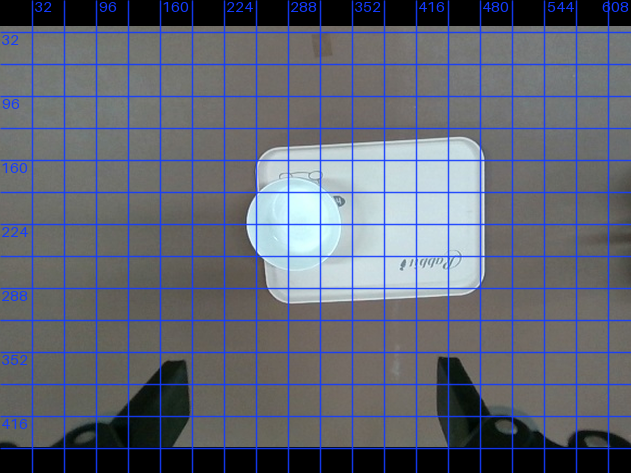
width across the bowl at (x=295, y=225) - 12.0 centimetres.
